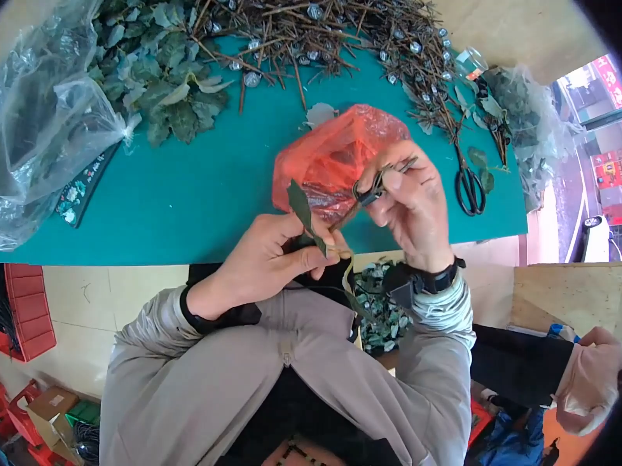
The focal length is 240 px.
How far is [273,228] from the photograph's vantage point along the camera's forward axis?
19.2 centimetres

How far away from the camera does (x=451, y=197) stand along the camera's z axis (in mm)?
399

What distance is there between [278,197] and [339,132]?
138mm

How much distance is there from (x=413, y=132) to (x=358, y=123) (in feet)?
0.409

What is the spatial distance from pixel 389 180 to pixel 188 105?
0.303m

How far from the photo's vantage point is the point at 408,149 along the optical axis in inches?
7.13

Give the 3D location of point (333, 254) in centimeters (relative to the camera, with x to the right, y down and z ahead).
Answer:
(1.9, 1.8, 19.6)

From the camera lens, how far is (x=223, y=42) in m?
0.319

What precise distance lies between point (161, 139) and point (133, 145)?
0.046 m

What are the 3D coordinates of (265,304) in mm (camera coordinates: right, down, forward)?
(-69, 112, 356)

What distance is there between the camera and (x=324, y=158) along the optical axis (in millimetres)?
329

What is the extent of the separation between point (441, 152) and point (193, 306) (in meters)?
0.481

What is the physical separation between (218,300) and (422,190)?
20.4 centimetres

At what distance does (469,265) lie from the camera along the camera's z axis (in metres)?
1.442

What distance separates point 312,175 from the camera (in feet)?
1.066

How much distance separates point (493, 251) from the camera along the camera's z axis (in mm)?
1439

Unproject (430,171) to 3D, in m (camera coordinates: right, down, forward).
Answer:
(0.108, -0.054, 0.189)

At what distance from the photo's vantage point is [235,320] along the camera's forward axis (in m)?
0.254
